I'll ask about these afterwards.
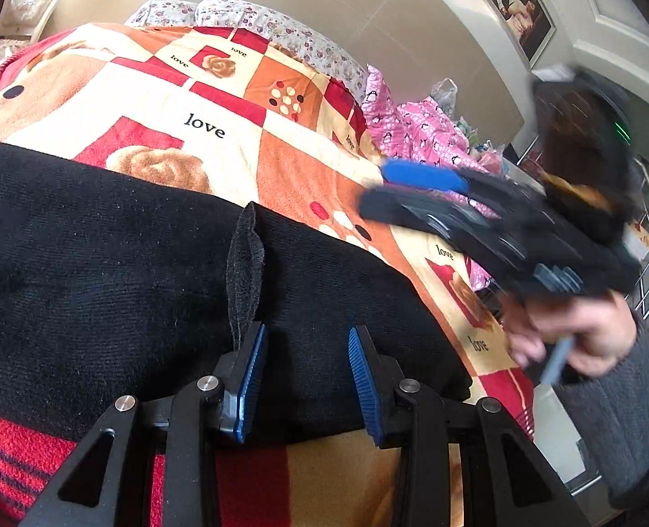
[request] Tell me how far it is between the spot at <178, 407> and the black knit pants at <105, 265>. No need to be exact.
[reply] Looks like 3 inches.
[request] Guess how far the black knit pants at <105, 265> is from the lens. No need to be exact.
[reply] Somewhere near 4 inches.
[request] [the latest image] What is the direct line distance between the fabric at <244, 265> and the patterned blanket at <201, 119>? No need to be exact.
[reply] approx 10 inches
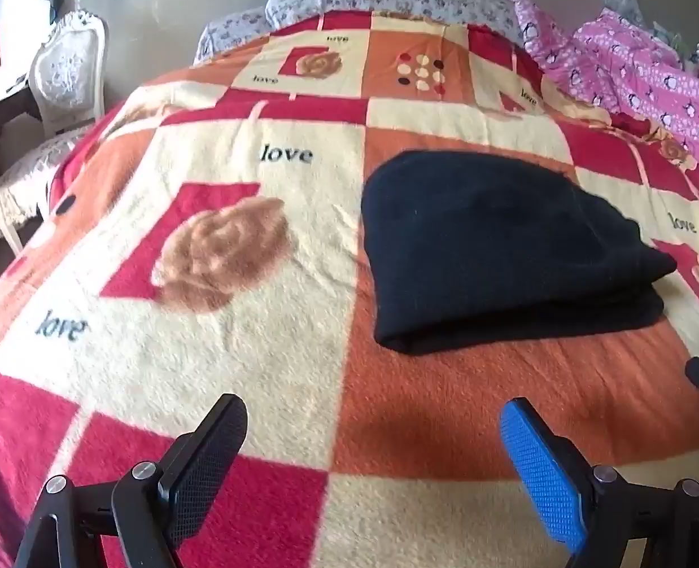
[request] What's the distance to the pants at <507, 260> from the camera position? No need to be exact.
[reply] It's about 6 inches away.
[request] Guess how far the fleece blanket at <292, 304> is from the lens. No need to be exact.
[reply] Somewhere near 8 inches.
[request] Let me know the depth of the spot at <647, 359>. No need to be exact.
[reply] Estimated at 6 inches.
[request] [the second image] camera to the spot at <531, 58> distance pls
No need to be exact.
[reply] Close to 30 inches.
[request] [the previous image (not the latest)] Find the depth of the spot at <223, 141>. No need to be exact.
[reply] Looks like 12 inches.
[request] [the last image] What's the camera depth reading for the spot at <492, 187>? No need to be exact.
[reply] Depth: 8 inches.
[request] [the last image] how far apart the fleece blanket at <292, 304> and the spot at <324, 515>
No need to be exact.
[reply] 5 inches or so.
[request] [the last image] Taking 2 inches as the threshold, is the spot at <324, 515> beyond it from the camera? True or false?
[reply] true
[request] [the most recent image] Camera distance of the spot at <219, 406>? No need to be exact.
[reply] Maybe 4 inches.
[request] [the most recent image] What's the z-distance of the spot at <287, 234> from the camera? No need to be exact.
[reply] Close to 10 inches.
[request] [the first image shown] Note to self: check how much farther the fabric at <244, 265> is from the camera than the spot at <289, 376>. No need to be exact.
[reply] About 1 inch further away.
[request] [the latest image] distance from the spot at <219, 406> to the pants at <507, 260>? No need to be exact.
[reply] Close to 6 inches.
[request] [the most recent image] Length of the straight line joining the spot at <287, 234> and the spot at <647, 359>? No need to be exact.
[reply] Just about 10 inches.
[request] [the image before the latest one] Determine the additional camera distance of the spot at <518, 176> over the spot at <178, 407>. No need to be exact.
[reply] 68 inches, approximately.
